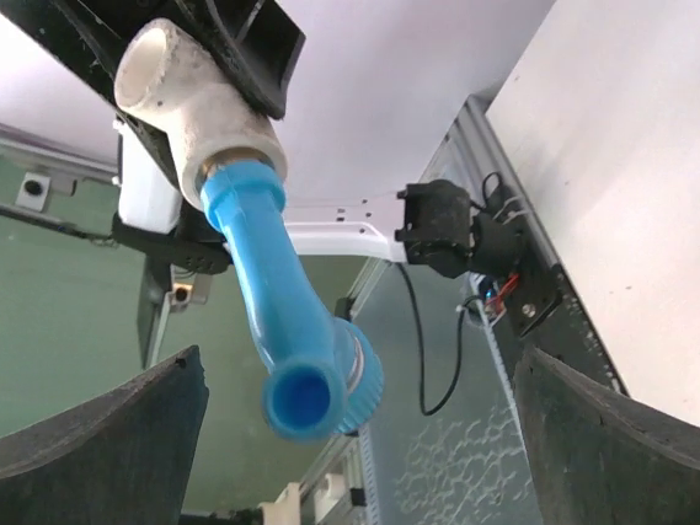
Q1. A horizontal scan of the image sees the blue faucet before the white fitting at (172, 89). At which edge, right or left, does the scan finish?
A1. left

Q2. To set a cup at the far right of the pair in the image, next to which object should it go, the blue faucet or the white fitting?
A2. the blue faucet

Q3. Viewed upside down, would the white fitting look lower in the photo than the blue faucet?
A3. yes

